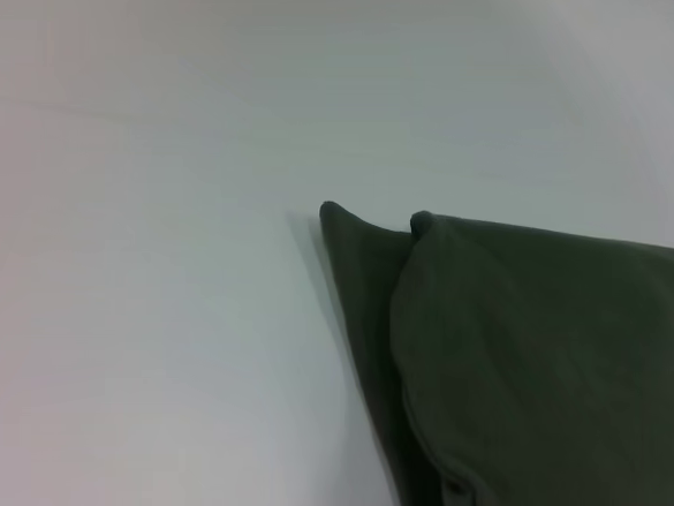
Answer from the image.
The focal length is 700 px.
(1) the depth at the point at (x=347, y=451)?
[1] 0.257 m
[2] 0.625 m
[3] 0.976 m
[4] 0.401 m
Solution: [1]
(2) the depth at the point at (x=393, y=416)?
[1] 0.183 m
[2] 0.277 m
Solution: [2]
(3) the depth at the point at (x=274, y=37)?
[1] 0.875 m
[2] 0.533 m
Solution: [2]
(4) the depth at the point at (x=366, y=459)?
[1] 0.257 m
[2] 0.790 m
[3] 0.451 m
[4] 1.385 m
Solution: [1]
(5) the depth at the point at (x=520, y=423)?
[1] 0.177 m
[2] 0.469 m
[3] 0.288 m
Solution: [3]
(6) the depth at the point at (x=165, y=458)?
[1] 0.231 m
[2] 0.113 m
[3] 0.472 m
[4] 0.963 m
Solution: [1]
